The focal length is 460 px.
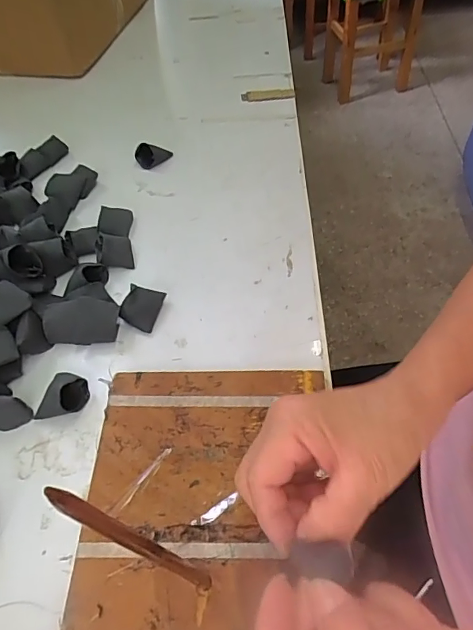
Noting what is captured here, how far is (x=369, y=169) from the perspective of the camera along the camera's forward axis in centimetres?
172.3

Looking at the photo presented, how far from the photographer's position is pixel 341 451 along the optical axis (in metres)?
0.221

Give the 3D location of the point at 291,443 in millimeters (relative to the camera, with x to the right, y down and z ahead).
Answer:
(27, 62, 226)

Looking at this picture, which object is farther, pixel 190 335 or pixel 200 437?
pixel 190 335

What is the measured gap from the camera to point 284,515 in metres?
0.228

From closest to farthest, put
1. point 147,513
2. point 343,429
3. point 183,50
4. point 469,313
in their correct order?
point 343,429, point 469,313, point 147,513, point 183,50

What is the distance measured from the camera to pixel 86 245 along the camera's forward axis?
19.49 inches

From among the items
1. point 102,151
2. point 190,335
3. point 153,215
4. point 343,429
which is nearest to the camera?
point 343,429

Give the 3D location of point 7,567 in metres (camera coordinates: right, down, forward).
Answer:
(-0.158, 0.175, 0.329)

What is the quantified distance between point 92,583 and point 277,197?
412mm

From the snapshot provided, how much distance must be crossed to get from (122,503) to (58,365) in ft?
0.478

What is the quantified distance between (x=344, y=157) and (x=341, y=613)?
1781mm

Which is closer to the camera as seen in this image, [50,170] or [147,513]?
[147,513]

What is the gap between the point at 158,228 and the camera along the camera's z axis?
519mm

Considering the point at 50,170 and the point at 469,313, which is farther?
the point at 50,170

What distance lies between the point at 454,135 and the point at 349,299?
91.0 cm

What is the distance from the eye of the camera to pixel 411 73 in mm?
1951

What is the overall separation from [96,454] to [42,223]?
247 mm

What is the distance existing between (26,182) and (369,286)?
1.071m

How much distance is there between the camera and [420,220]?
153.7 centimetres

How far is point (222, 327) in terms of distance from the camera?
1.413ft

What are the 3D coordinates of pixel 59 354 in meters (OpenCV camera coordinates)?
(-0.161, 0.035, 0.425)

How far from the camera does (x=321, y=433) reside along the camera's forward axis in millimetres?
225
